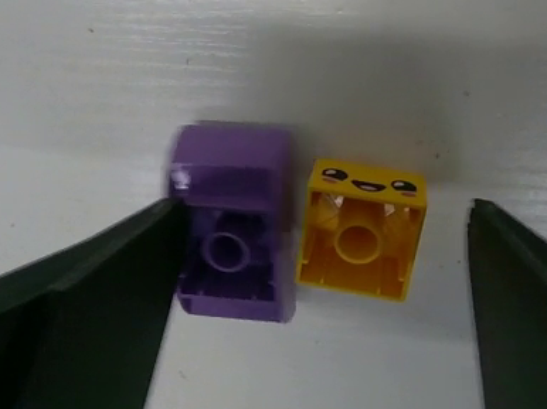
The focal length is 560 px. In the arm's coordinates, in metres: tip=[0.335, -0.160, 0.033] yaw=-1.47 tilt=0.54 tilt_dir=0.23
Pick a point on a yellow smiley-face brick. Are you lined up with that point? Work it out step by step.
Yellow smiley-face brick: pixel (363, 248)
Where the gripper would land: (314, 210)
Error right in the picture ~ 0.014 m
Error up in the picture ~ -0.010 m
Picture right, in the arm's axes = (cos(yaw), sin(yaw)) = (cos(-1.47), sin(-1.47)) = (0.101, -0.995)
Picture up, in the arm's axes = (-sin(yaw), cos(yaw)) = (0.995, 0.101)
Move = error right * picture right + error up * picture up = 0.014 * (0.101, -0.995) + (-0.010) * (0.995, 0.101) = (-0.009, -0.015) m
Target = tip + move = (0.335, -0.160) + (-0.009, -0.015) = (0.326, -0.175) m
Length of the move = sqrt((-0.009)**2 + (-0.015)**2) = 0.017 m
Lined up (within 0.02 m)? 0.017 < 0.02, so yes
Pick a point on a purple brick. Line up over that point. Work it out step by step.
Purple brick: pixel (234, 239)
Where the gripper would land: (314, 210)
Error right in the picture ~ -0.020 m
Error up in the picture ~ -0.006 m
Picture right, in the arm's axes = (cos(yaw), sin(yaw)) = (cos(-1.47), sin(-1.47)) = (0.101, -0.995)
Picture up, in the arm's axes = (-sin(yaw), cos(yaw)) = (0.995, 0.101)
Move = error right * picture right + error up * picture up = -0.020 * (0.101, -0.995) + (-0.006) * (0.995, 0.101) = (-0.008, 0.019) m
Target = tip + move = (0.335, -0.160) + (-0.008, 0.019) = (0.327, -0.141) m
Length of the move = sqrt((-0.008)**2 + 0.019**2) = 0.021 m
Already lined up (within 0.02 m)? 0.021 >= 0.02, so no
